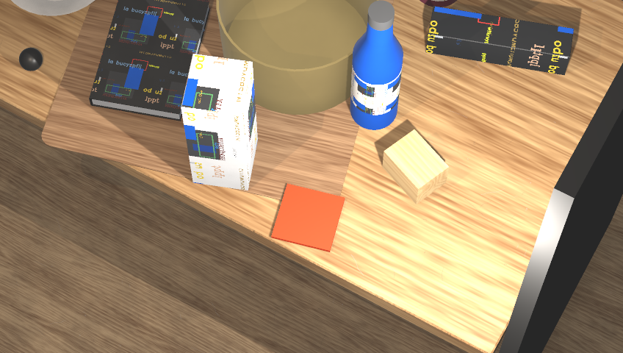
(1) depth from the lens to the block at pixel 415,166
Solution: 1.84 meters.
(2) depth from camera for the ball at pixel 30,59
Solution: 1.93 meters.
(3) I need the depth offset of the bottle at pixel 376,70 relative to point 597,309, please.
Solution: -0.69 meters.
